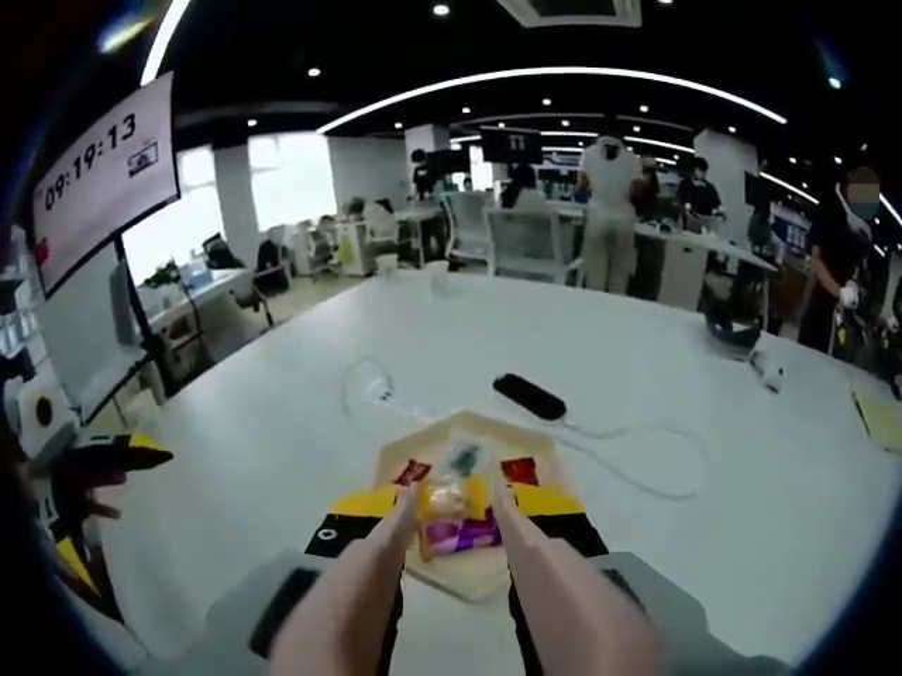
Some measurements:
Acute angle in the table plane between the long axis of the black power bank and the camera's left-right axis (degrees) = 51 degrees
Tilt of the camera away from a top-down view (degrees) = 61 degrees
